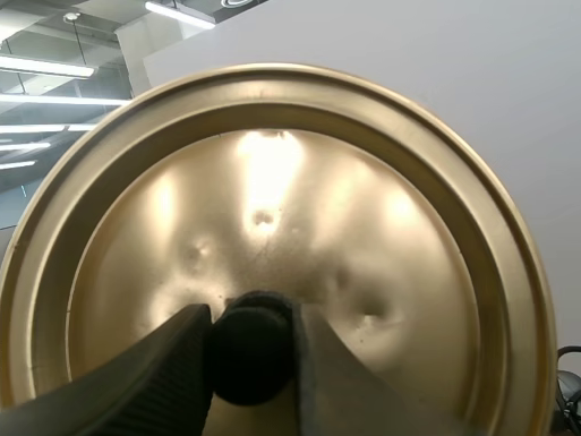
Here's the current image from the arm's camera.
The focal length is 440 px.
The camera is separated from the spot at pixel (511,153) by 58.1 centimetres.
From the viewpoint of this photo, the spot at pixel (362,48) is 62.9 centimetres away.
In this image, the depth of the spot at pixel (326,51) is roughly 64.9 centimetres.
